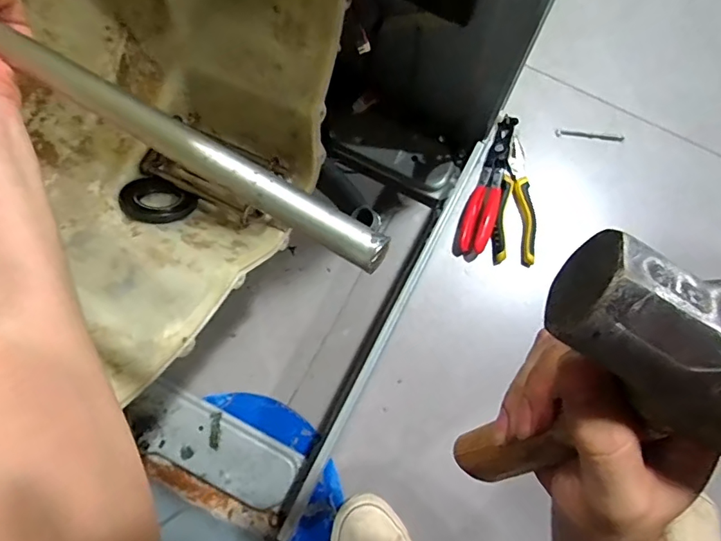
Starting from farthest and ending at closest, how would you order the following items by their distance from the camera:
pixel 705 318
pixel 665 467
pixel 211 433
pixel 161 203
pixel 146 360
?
pixel 211 433 > pixel 161 203 > pixel 146 360 > pixel 665 467 > pixel 705 318

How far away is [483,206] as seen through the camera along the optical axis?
2.291 feet

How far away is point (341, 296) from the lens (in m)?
0.70

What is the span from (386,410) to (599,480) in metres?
0.51

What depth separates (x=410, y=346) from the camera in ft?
2.25

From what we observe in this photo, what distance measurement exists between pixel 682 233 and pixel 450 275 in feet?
1.19

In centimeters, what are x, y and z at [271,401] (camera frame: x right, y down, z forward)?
(-11.8, 17.4, 67.3)

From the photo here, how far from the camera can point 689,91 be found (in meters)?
0.76

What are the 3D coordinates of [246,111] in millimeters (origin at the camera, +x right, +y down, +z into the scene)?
(-115, -161, 498)

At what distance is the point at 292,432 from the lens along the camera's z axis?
2.169 ft

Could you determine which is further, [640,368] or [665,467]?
[665,467]

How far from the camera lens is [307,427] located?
2.177 feet

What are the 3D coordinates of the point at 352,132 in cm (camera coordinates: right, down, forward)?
(-1.2, -22.1, 77.7)

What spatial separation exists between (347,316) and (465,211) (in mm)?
226

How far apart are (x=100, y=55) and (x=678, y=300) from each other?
0.55m

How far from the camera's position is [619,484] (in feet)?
0.54

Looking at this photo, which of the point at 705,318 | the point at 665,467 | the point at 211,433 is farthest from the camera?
the point at 211,433

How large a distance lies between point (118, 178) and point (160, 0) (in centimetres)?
18.1

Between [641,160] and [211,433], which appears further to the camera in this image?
[641,160]

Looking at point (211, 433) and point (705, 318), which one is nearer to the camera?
point (705, 318)

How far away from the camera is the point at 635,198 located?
0.72 metres

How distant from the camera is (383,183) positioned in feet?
2.35

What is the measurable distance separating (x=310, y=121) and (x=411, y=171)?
0.873ft
